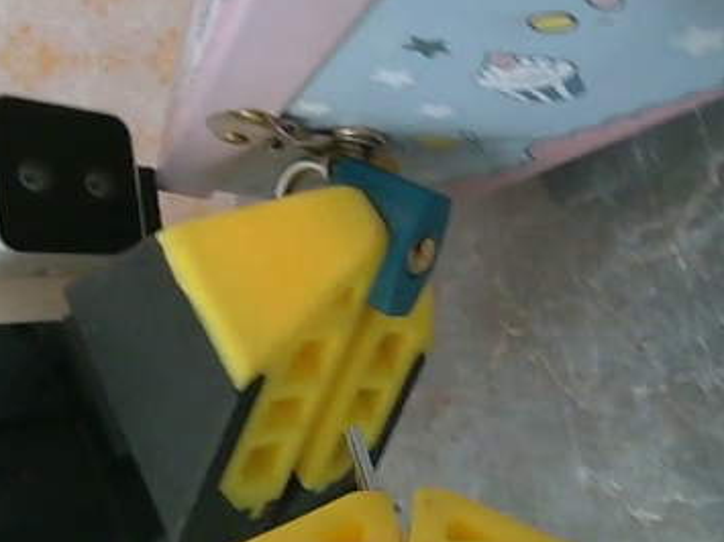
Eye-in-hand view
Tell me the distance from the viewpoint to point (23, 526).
157 millimetres
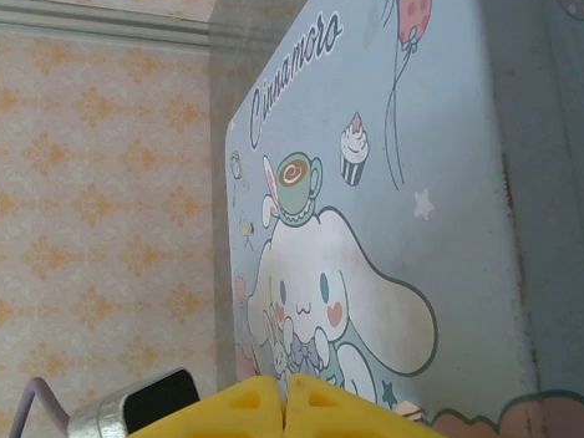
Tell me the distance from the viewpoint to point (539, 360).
71 millimetres
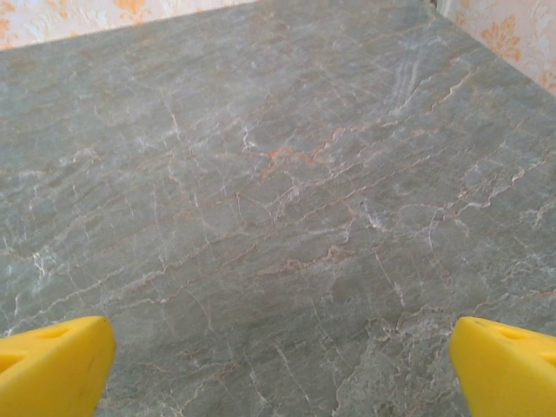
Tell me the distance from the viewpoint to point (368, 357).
145 millimetres
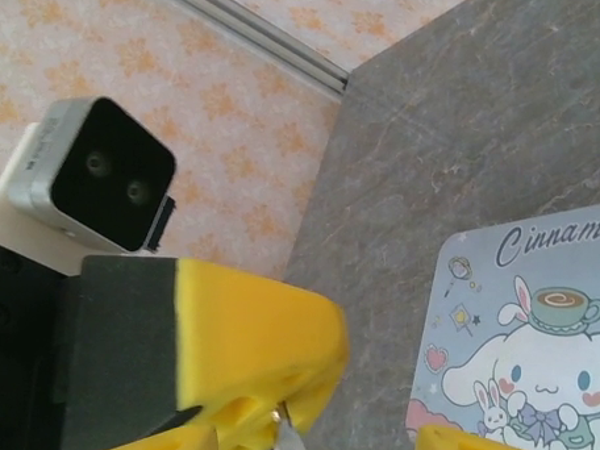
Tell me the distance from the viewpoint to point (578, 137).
360 millimetres
